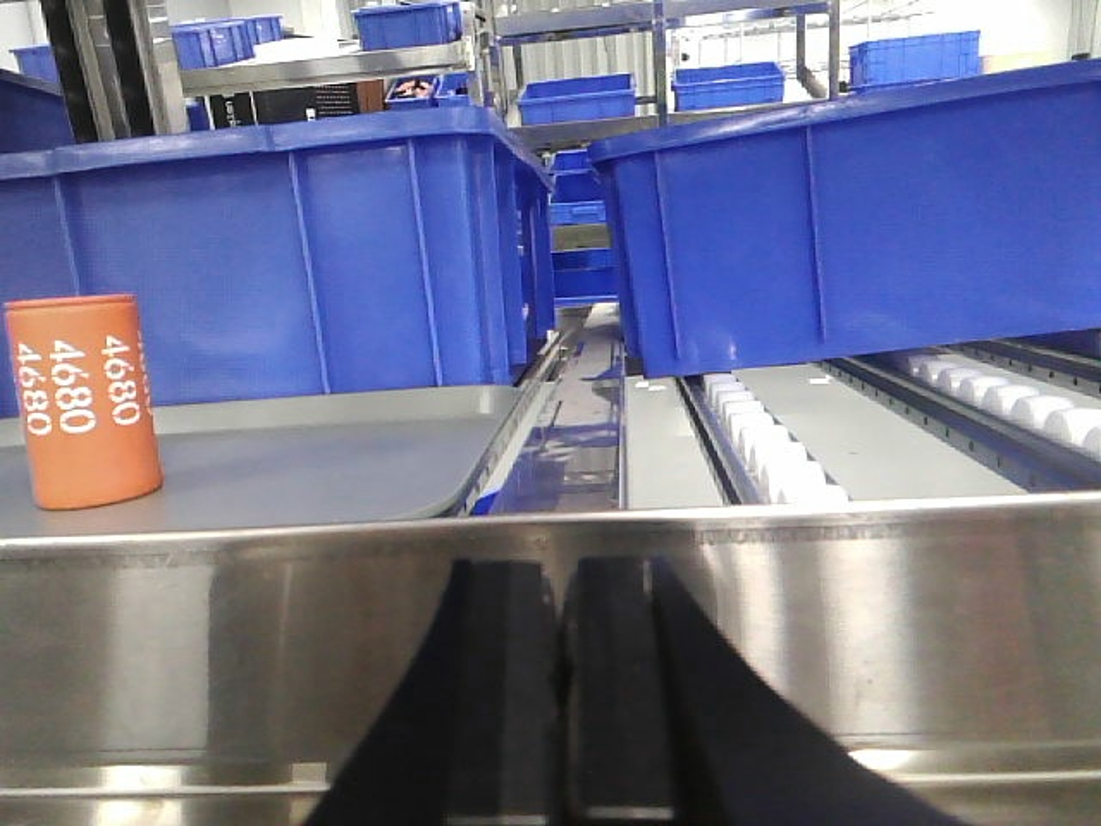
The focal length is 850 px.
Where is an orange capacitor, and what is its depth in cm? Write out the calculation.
Pixel: (78, 362)
Edge pixels: (68, 298), (99, 504)
Apparent size = sqrt((99 - 68)**2 + (504 - 298)**2) = 208 px
True size ~ 8.4 cm
Depth = focal length * true size / apparent size = 850 * 8.4 / 208 = 34.3 cm
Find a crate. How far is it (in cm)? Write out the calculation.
Pixel: (919, 215)
Edge pixels: (843, 99), (880, 350)
Apparent size = sqrt((880 - 843)**2 + (350 - 99)**2) = 254 px
True size ~ 16.9 cm
Depth = focal length * true size / apparent size = 850 * 16.9 / 254 = 56.6 cm
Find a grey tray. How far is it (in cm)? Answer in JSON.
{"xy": [350, 451], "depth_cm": 41.2}
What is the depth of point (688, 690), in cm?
8.1
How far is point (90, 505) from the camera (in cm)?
35.0
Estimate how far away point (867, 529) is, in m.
0.215
